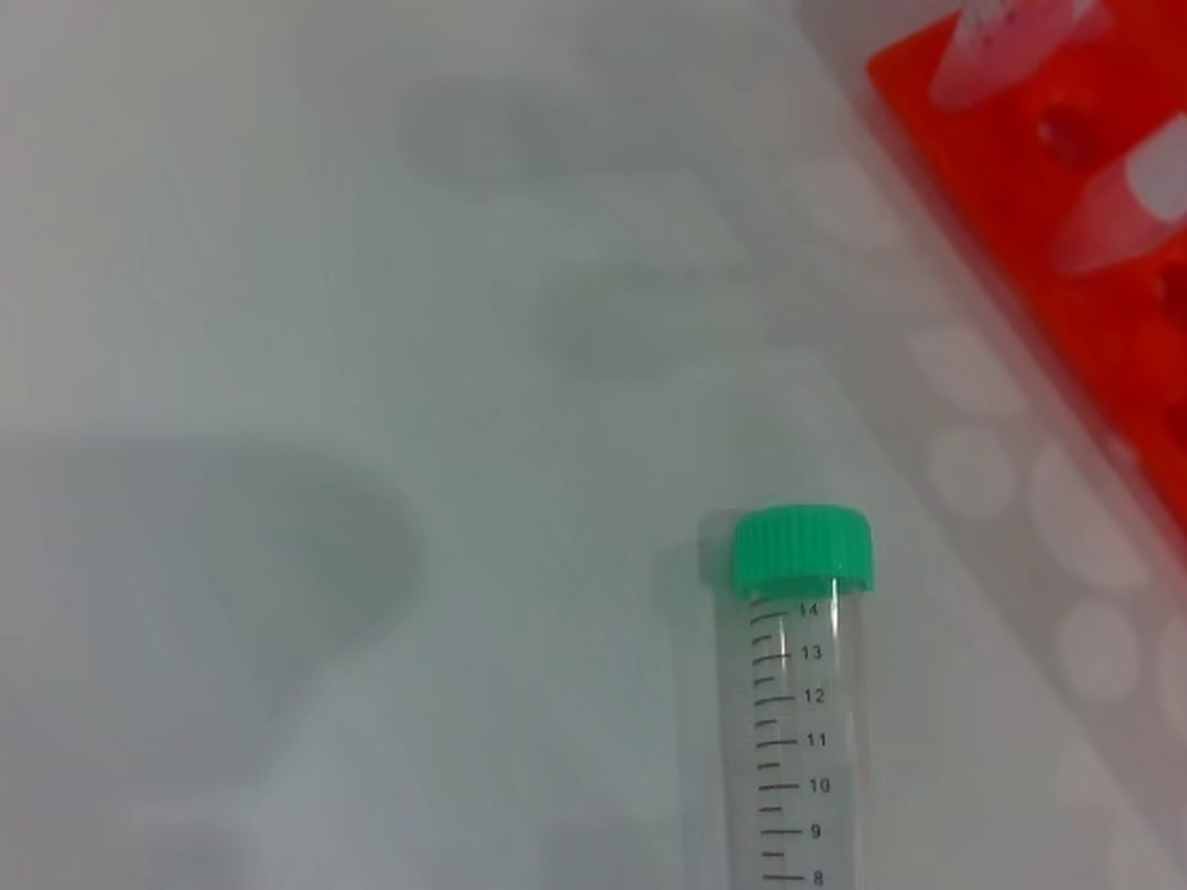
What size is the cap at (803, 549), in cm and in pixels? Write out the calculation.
Actual span ≈ 2.0 cm
Edge pixels: (735, 552), (872, 546)
Span in pixels = √((872 − 735)² + (552 − 546)²) = 137 px
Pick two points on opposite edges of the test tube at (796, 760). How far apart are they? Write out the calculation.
Actual span ≈ 2.0 cm
Edge pixels: (724, 761), (861, 760)
Span in pixels = √((861 − 724)² + (761 − 760)²) = 137 px
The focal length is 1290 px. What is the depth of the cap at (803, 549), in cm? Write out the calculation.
Distance from the camera = focal length × actual span ÷ span in pixels = 1290 × 2.0 ÷ 137 = 18.8 cm
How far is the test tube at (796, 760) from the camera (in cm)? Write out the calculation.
Distance from the camera = focal length × actual span ÷ span in pixels = 1290 × 2.0 ÷ 137 = 18.8 cm
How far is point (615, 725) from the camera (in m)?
0.192
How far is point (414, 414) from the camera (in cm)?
19.7
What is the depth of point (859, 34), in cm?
24.0
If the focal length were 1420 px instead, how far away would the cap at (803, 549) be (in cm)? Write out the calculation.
Distance from the camera = focal length × actual span ÷ span in pixels = 1420 × 2.0 ÷ 137 = 20.7 cm
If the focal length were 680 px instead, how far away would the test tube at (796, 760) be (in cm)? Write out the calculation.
Distance from the camera = focal length × actual span ÷ span in pixels = 680 × 2.0 ÷ 137 = 9.9 cm
